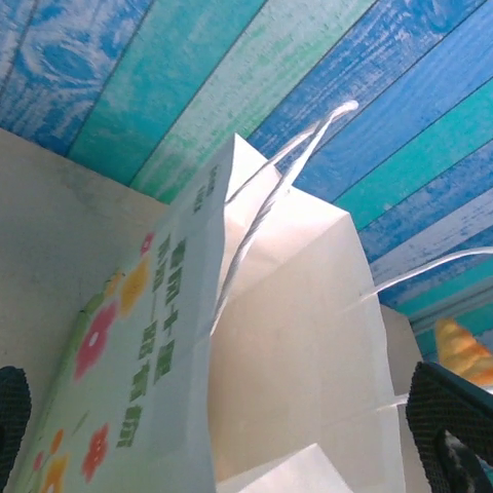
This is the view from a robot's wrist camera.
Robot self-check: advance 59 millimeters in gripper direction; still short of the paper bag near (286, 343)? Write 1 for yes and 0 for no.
1
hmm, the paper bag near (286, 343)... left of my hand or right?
Right, that's it.
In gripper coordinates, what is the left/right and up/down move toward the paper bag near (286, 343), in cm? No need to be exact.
In the gripper frame, pointing the fingers straight at the paper bag near (286, 343) calls for a shift of 5 centimeters to the right and 11 centimeters down.
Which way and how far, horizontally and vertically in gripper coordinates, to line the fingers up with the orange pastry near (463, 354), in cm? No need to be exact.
Shift 26 centimeters to the right and 22 centimeters down.
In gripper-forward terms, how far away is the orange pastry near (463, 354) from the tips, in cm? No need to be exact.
The orange pastry near (463, 354): 25 centimeters.
